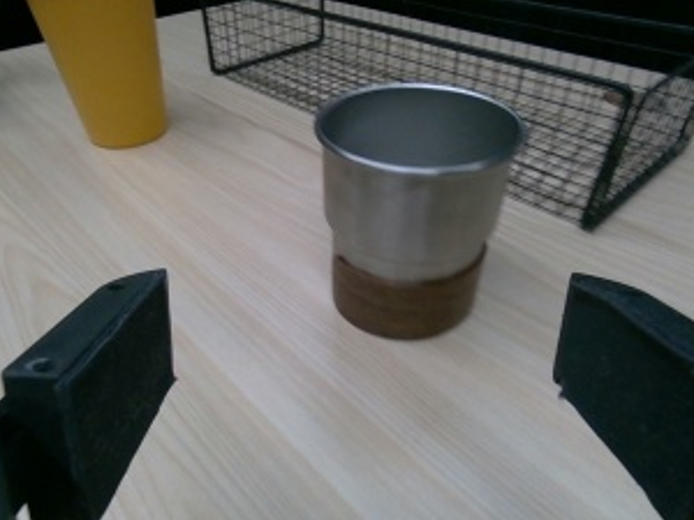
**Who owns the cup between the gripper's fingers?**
I can't tell from the photo who owns it.

**For this image, is the camera closer to point (38, 116) or not, when compared with the steel cup at (417, 199)?**
no

**Find the depth of the yellow cup at (102, 56). Tell me briefly.**
30.9cm.

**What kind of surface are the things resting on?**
A light wood-grain tabletop.

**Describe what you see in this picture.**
A metal cup with a brown lower band stands between two dark gripper fingers, with a yellow cup-like object and a black wire basket behind it.

**Compute the depth of point (45, 130) in camera coordinates. Answer in a sentence.**
That's 38.1cm.

